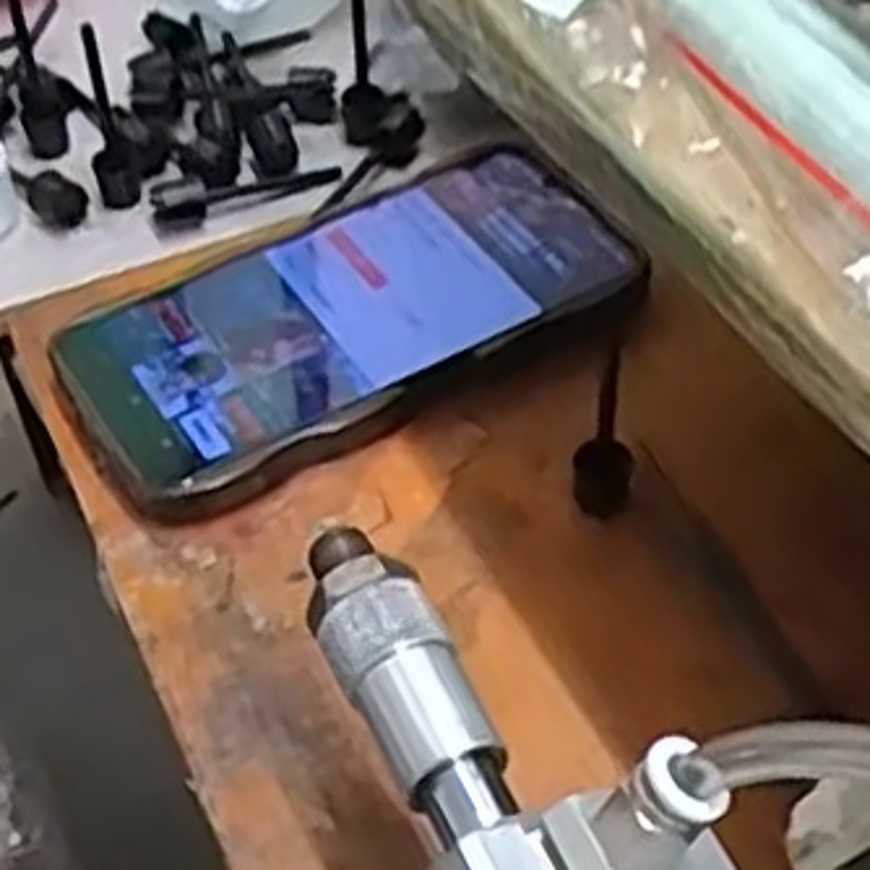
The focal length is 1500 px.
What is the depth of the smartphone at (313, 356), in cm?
43.5
